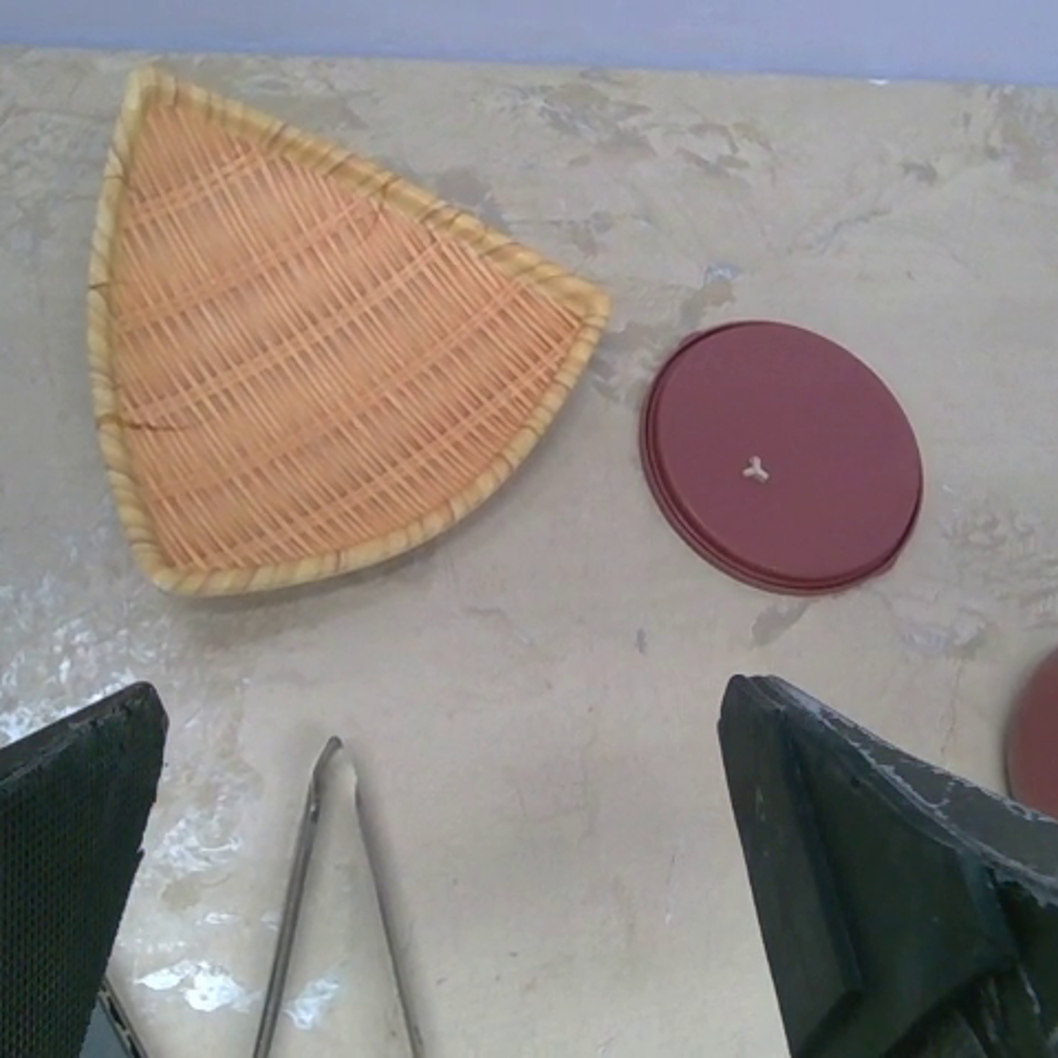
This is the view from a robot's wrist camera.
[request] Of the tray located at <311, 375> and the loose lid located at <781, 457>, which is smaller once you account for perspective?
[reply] loose lid
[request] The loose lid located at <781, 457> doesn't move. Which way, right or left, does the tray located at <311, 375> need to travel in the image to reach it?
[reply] right
